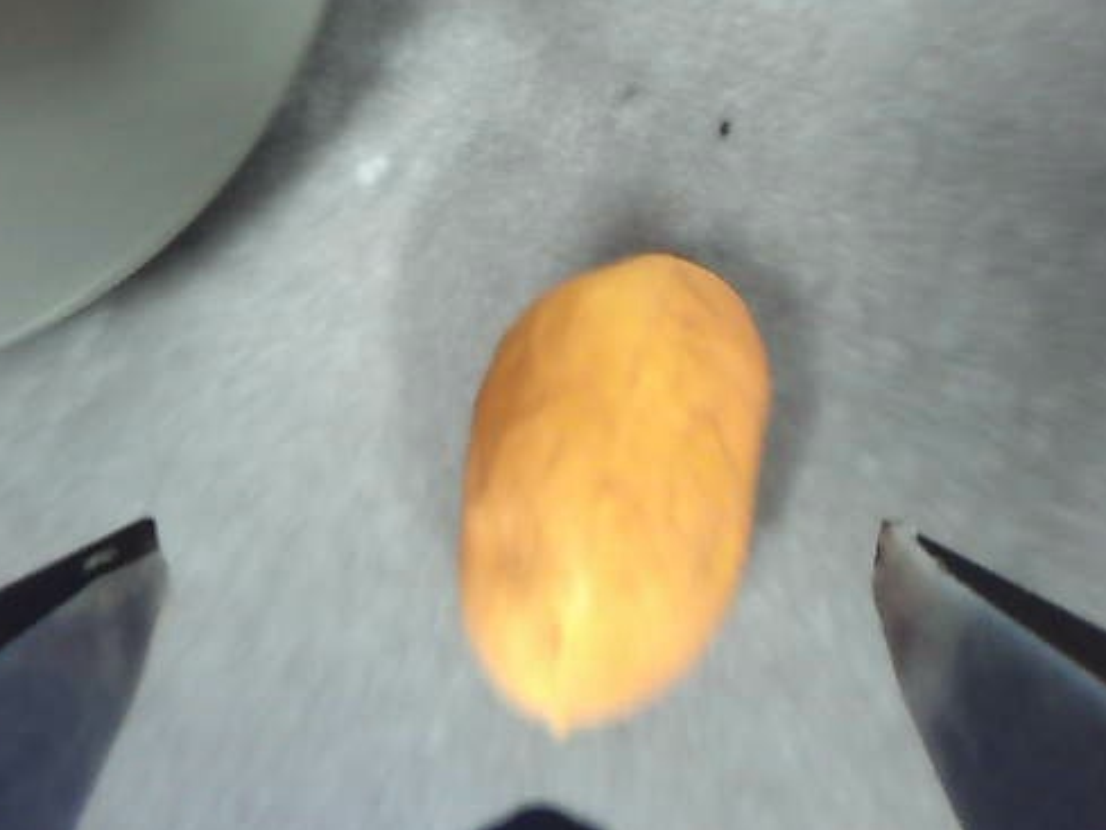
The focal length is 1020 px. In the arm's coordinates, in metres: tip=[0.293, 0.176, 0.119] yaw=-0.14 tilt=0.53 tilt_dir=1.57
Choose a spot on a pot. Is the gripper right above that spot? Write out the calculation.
Pot: pixel (57, 82)
Spot straight below the gripper: (543, 536)
Offset right in the picture: about -0.076 m
Offset up in the picture: about 0.071 m
Picture right, in the arm's axes = (cos(yaw), sin(yaw)) = (cos(-0.14), sin(-0.14)) = (0.990, -0.140)
Picture up, in the arm's axes = (-sin(yaw), cos(yaw)) = (0.140, 0.990)
Move = offset right * picture right + offset up * picture up = -0.076 * (0.990, -0.140) + 0.071 * (0.140, 0.990) = (-0.065, 0.081) m
Target = tip + move = (0.293, 0.176) + (-0.065, 0.081) = (0.228, 0.257) m
Distance to move = sqrt((-0.065)^2 + 0.081^2) = 0.104 m
Lined up (within 0.02 m)? 0.104 >= 0.02, so no
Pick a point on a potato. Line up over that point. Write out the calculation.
Potato: pixel (618, 485)
Spot straight below the gripper: (543, 536)
Offset right in the picture: about 0.013 m
Offset up in the picture: about 0.009 m
Picture right, in the arm's axes = (cos(yaw), sin(yaw)) = (cos(-0.14), sin(-0.14)) = (0.990, -0.140)
Picture up, in the arm's axes = (-sin(yaw), cos(yaw)) = (0.140, 0.990)
Move = offset right * picture right + offset up * picture up = 0.013 * (0.990, -0.140) + 0.009 * (0.140, 0.990) = (0.014, 0.007) m
Target = tip + move = (0.293, 0.176) + (0.014, 0.007) = (0.307, 0.183) m
Distance to move = sqrt(0.014^2 + 0.007^2) = 0.016 m
Lined up to begin with (within 0.02 m)? 0.016 < 0.02, so yes
